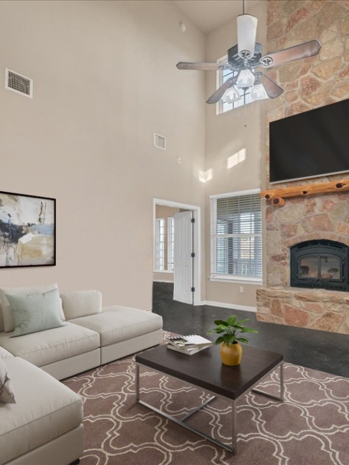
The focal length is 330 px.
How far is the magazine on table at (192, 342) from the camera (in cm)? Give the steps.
Edges: (168, 343), (209, 340)
Actual size ≈ 35.3 cm
Size in the image = √((209 − 168)² + (343 − 340)²) = 41 px
Distance from the camera = focal length × actual size ÷ size in the image = 330 × 35.3 ÷ 41 = 284.1 cm
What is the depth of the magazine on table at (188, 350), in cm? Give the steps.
Edges: (166, 346), (209, 347)
Actual size ≈ 34.7 cm
Size in the image = √((209 − 166)² + (347 − 346)²) = 43 px
Distance from the camera = focal length × actual size ÷ size in the image = 330 × 34.7 ÷ 43 = 266.3 cm
